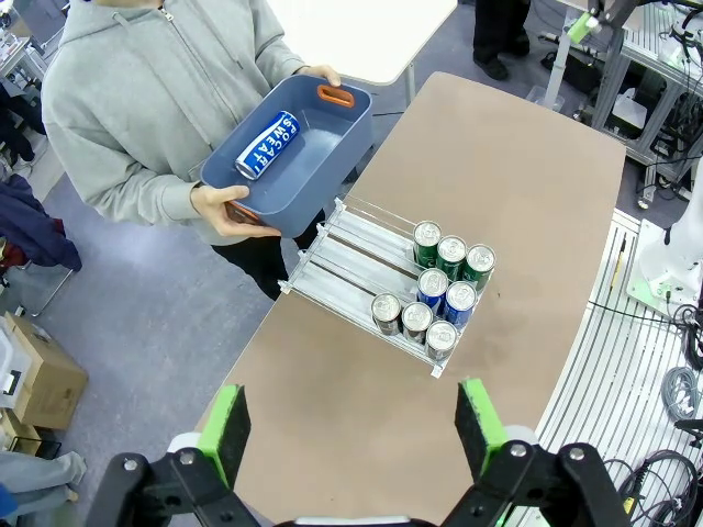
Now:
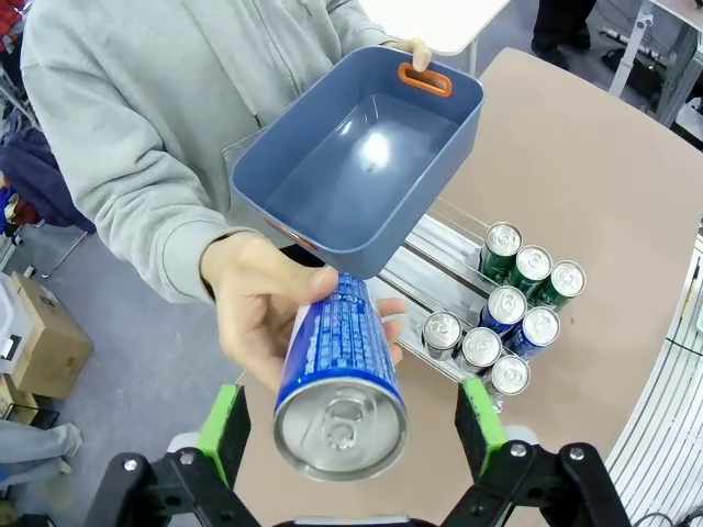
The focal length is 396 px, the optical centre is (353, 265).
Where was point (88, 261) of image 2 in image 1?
[75, 298]
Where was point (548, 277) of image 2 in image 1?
[464, 258]
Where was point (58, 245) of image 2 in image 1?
[45, 285]
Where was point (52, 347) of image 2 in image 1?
[50, 379]
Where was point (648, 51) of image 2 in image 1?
[587, 48]
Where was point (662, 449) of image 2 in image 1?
[608, 401]
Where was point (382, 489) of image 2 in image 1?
[356, 446]
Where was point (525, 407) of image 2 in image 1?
[466, 368]
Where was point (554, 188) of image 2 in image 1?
[476, 189]
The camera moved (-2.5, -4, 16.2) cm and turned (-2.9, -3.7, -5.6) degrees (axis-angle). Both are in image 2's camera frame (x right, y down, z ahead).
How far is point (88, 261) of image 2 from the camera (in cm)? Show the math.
Same point in image 1: (75, 298)
Lens distortion: too large to triangulate
Estimated depth ~ 195.5 cm
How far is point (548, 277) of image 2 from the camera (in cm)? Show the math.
Same point in image 1: (464, 258)
Lens distortion: too large to triangulate
Estimated depth ~ 49.3 cm
